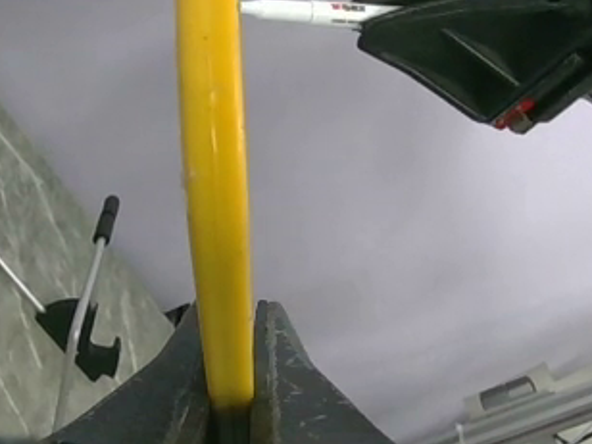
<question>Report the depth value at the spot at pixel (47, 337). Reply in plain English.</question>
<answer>Depth: 54.2 centimeters.</answer>
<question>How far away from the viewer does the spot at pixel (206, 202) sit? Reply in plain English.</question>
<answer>About 8.4 centimeters.</answer>
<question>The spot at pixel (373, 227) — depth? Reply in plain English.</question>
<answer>About 75.0 centimeters from the camera.</answer>
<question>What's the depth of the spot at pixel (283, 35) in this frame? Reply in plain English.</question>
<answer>About 64.4 centimeters from the camera.</answer>
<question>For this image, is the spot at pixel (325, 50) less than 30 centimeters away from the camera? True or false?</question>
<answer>False</answer>
